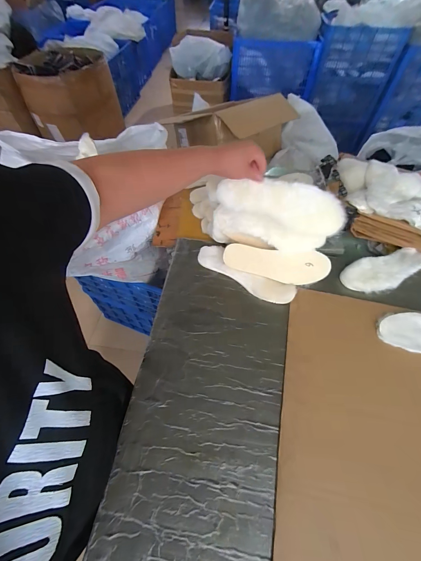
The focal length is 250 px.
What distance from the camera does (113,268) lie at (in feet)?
2.74

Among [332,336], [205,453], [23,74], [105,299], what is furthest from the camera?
[23,74]

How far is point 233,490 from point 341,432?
227 millimetres

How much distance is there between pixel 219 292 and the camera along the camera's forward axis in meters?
0.65

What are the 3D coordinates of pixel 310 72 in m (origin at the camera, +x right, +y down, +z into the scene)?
(0.765, -1.591, 1.891)

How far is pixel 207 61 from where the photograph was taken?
195.1 cm

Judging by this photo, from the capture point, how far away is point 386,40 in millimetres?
1706

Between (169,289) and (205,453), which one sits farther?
(169,289)

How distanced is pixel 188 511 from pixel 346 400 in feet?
1.17

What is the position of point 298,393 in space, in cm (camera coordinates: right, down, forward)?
(18.6, 23.7, 52.1)

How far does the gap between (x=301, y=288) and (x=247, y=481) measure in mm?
433

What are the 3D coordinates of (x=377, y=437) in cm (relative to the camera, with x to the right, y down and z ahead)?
(30.9, 29.0, 45.9)

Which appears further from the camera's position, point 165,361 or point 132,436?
point 165,361

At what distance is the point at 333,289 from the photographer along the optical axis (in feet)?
2.14

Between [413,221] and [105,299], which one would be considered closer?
[413,221]

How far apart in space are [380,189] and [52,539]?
0.97m

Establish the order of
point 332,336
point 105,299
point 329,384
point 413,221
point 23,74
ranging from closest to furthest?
point 329,384
point 332,336
point 413,221
point 105,299
point 23,74

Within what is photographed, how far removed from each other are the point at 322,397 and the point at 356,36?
239.9cm

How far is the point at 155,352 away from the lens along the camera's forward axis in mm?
559

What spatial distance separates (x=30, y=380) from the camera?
0.23m

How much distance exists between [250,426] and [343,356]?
25.4 centimetres

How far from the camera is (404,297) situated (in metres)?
0.64

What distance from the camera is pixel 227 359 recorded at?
55.8 cm
